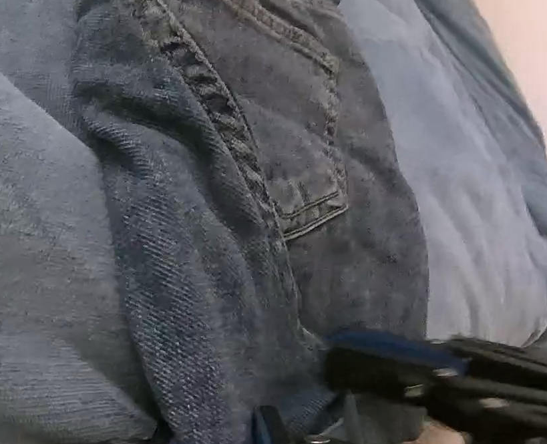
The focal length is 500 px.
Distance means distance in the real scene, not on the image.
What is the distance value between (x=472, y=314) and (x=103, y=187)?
286 mm

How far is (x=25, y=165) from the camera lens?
0.432ft

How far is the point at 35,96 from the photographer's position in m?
0.155

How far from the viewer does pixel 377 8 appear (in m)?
0.436

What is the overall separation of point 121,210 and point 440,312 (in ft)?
0.772

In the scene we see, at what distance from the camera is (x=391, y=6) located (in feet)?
1.509

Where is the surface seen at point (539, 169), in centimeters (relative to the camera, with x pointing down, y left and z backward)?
(-10.9, -47.9, -81.3)

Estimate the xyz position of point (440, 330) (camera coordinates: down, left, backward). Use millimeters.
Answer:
(67, -110, -309)

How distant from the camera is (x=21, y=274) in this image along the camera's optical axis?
0.121m

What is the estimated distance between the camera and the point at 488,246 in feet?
1.266

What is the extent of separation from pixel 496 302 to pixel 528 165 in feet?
1.741

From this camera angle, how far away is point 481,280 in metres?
0.363

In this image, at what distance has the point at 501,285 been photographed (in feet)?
1.269

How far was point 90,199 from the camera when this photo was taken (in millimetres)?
145

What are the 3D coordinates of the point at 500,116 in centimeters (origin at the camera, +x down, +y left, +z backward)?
(-20.9, -42.4, -85.8)
